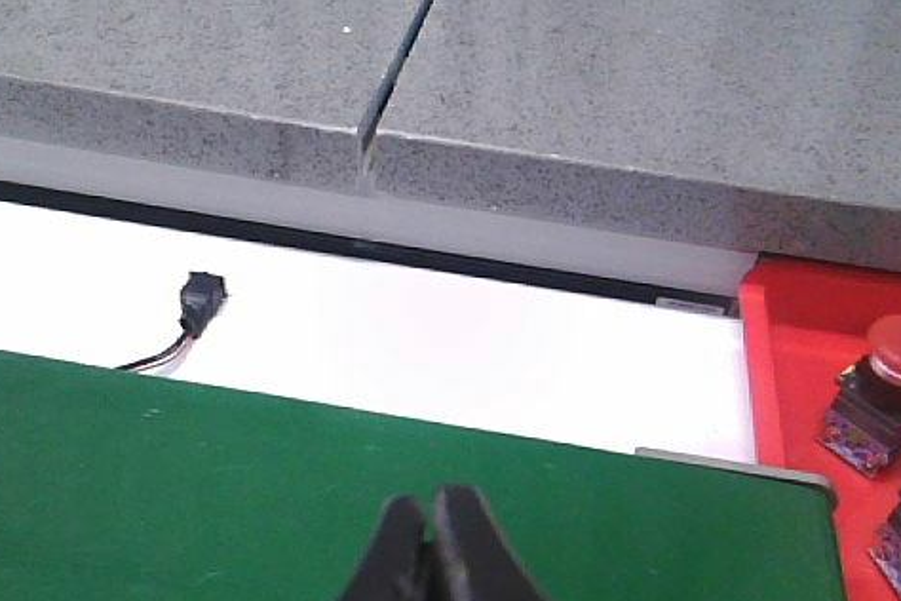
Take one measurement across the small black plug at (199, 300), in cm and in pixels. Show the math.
Physical span ≈ 3.4 cm
Edges: (183, 329), (213, 276)
Apparent span = √((213 − 183)² + (329 − 276)²) = 61 px
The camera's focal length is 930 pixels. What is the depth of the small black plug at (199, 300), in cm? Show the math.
Distance = focal length × physical span ÷ apparent span = 930 × 3.4 ÷ 61 = 51.8 cm
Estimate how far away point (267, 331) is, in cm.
51.3
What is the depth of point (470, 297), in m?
0.542
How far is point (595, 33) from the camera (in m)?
0.588
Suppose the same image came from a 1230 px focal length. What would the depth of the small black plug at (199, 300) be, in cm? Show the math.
Distance = focal length × physical span ÷ apparent span = 1230 × 3.4 ÷ 61 = 68.6 cm
